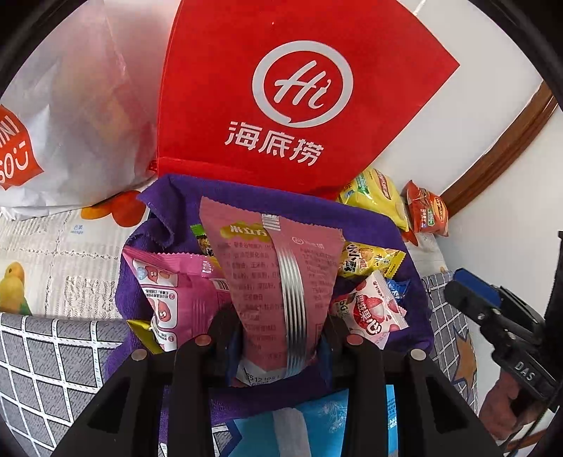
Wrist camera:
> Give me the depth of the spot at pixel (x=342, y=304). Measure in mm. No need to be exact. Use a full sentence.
The estimated depth of the spot at pixel (x=342, y=304) from the camera is 198 millimetres.
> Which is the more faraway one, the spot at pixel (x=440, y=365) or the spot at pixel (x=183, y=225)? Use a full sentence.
Between the spot at pixel (x=440, y=365) and the spot at pixel (x=183, y=225), the one lying at greater depth is the spot at pixel (x=440, y=365).
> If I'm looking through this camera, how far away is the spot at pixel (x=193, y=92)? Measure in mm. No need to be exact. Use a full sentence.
The camera sees the spot at pixel (x=193, y=92) at a depth of 129 millimetres.
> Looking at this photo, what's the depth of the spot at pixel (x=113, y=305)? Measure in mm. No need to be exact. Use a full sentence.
From where the picture was taken, the spot at pixel (x=113, y=305) is about 139 millimetres away.
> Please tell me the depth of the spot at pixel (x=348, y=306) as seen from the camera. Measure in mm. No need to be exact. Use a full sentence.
The camera sees the spot at pixel (x=348, y=306) at a depth of 196 millimetres.
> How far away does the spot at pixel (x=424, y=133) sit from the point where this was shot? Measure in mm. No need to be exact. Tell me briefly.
The spot at pixel (x=424, y=133) sits 302 millimetres from the camera.
